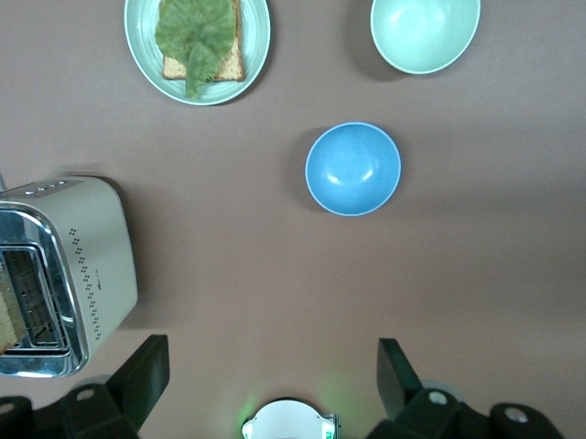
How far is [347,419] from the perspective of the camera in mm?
719

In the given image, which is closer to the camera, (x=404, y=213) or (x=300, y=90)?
(x=300, y=90)

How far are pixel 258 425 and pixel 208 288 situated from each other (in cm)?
29.9

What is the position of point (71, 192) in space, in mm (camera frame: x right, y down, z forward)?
(-309, -43, 485)

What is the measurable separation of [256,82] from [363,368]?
54.2cm

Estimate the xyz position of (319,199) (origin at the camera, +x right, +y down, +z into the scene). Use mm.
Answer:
(34, -35, 524)

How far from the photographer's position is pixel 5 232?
16.35 inches

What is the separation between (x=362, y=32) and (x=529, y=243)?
1.425 ft

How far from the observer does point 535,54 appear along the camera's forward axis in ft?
1.63

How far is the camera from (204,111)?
0.54 meters

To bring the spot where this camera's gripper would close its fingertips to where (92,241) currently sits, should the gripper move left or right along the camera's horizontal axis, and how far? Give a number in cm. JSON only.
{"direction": "left", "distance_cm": 27.1}

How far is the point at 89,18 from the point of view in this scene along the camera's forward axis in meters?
0.50

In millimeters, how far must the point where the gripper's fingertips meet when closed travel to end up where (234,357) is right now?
559

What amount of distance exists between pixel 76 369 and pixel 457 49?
26.23 inches

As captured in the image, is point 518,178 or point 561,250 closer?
point 518,178

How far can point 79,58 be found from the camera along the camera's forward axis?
51.5cm

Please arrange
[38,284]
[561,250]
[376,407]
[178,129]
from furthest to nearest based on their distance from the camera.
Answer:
[376,407] > [561,250] > [178,129] > [38,284]

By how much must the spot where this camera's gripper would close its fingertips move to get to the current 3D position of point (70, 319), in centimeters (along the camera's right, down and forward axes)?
(-28.4, 6.3, 29.4)

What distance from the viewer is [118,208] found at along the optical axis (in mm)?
561

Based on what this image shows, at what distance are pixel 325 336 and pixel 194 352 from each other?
252 millimetres

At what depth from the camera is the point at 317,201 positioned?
1.708ft

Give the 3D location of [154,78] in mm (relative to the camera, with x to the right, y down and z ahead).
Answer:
(-202, -208, 504)

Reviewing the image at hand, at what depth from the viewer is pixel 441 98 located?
0.52 metres

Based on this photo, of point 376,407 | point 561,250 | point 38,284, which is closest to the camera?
point 38,284

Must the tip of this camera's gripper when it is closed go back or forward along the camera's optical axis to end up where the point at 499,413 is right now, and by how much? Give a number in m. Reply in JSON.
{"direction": "back", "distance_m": 0.066}

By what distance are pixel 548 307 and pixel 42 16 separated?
0.93m

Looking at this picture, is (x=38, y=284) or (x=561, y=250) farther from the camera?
(x=561, y=250)
